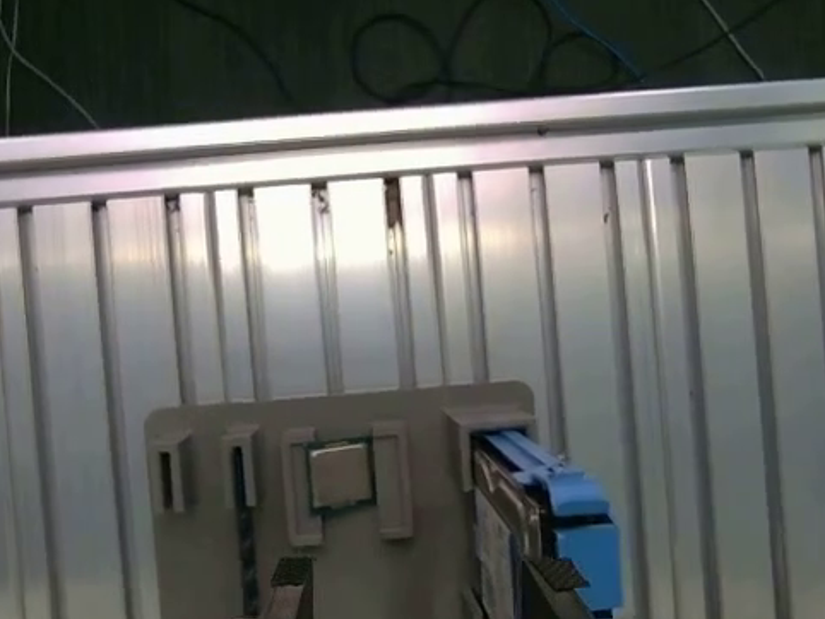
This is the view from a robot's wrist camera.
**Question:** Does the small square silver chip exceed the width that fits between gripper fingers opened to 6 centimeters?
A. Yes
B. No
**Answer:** B

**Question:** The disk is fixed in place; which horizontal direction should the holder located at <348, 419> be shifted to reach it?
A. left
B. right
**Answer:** B

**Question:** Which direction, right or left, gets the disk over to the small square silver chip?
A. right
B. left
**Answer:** B

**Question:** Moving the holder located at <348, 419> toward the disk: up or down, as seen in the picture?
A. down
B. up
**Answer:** A

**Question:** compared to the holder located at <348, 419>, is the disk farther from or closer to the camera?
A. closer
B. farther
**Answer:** A

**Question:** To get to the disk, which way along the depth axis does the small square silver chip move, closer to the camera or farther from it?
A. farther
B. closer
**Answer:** B

